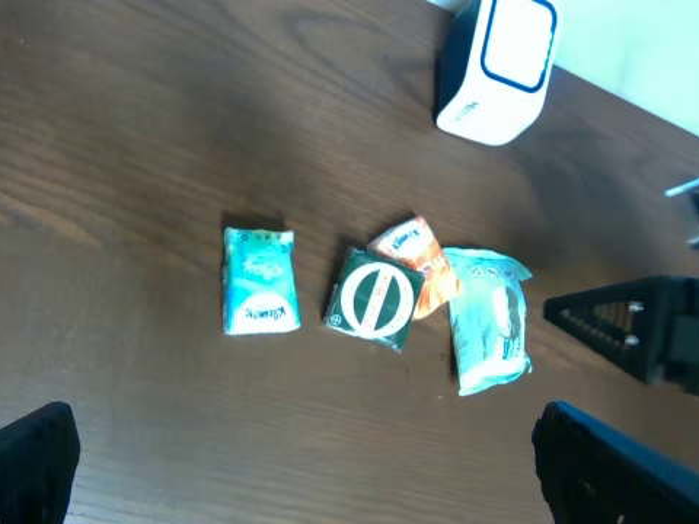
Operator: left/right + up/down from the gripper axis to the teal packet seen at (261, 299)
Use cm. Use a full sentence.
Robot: To line the gripper up with the teal packet seen at (261, 299) in its own frame, it should move 2.9 centimetres left and 9.6 centimetres down.
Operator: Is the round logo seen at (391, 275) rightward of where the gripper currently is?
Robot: Yes
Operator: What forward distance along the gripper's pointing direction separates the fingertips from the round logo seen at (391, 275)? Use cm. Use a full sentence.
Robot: Measured along the approach axis, the fingertips are short of the round logo seen at (391, 275) by 24.8 centimetres.
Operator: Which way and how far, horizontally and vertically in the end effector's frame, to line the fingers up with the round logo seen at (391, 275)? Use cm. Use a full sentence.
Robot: To line the gripper up with the round logo seen at (391, 275) in its own frame, it should move 6.7 centimetres right and 9.5 centimetres down.
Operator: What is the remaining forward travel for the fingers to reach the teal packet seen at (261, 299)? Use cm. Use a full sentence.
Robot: Along where the gripper points, the separation between its tips and the teal packet seen at (261, 299) is 21.4 centimetres.
